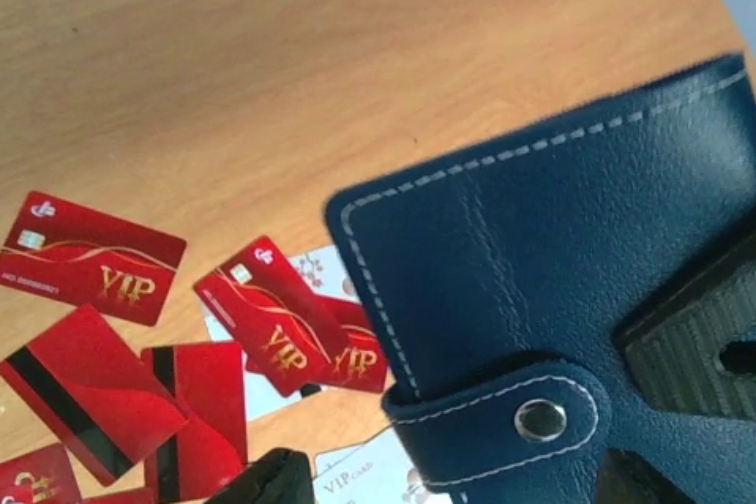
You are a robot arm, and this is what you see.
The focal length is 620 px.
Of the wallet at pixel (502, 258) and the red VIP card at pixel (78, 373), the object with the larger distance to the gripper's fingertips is the red VIP card.
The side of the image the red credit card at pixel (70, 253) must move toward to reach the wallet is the right.
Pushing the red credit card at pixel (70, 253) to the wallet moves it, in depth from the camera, closer
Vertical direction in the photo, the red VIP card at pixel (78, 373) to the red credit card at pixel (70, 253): up.
